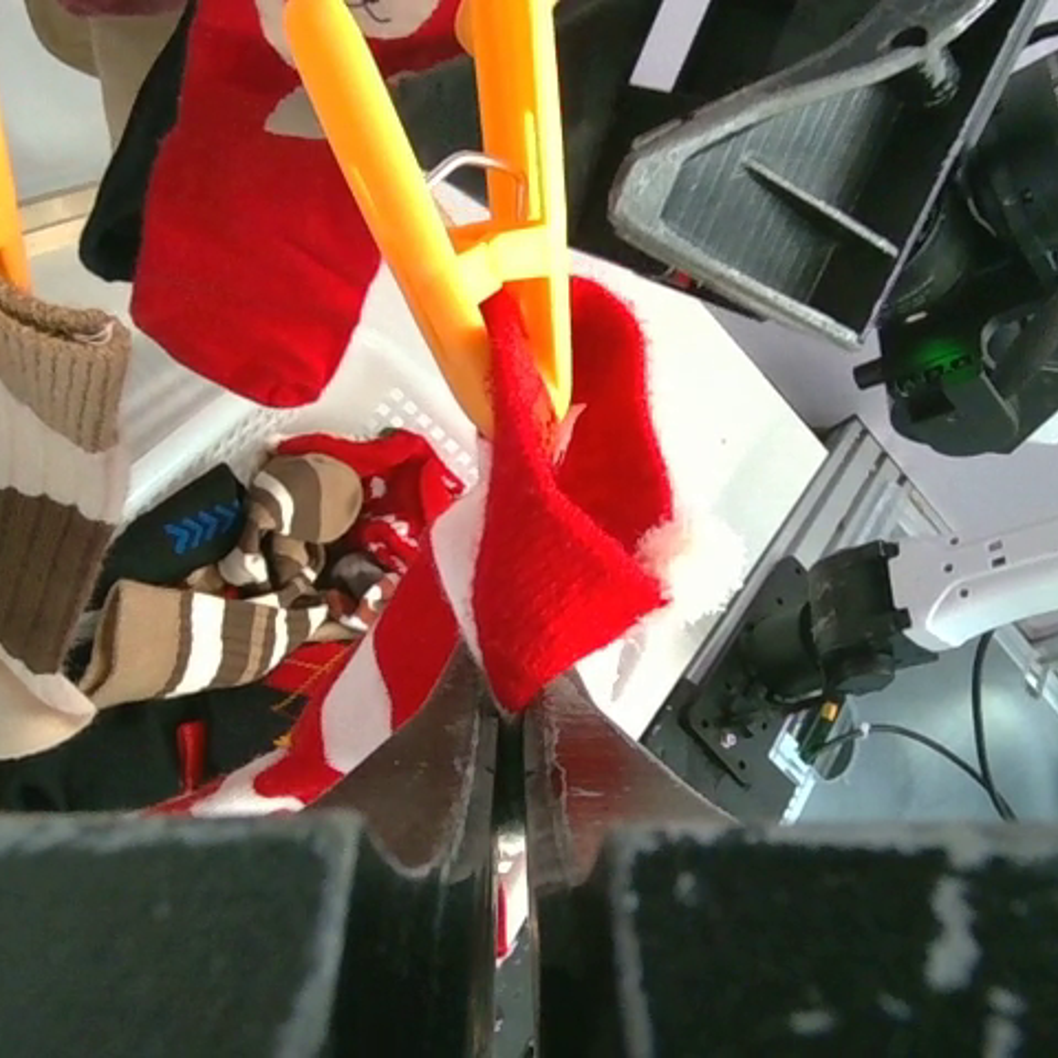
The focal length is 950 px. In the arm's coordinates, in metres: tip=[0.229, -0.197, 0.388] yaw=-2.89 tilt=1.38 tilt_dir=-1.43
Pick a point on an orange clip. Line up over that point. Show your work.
Orange clip: pixel (452, 263)
Where the gripper would land: (115, 888)
Gap right in the picture ≈ -0.030 m, ignoring height (the point only appears right of the landing spot because of the viewpoint)
Gap up in the picture ≈ 0.036 m
Picture right, in the arm's axes = (cos(yaw), sin(yaw)) = (cos(-2.89), sin(-2.89)) = (-0.969, -0.249)
Picture up, in the arm's axes = (-sin(yaw), cos(yaw)) = (0.249, -0.969)
Move = gap right × picture right + gap up × picture up = -0.030 × (-0.969, -0.249) + 0.036 × (0.249, -0.969) = (0.038, -0.027) m
Target = tip + move = (0.229, -0.197) + (0.038, -0.027) = (0.267, -0.224) m
Length of the move = √(0.038² + (-0.027)²) = 0.047 m
Lined up before moving (within 0.02 m)? 0.047 ≥ 0.02, so no
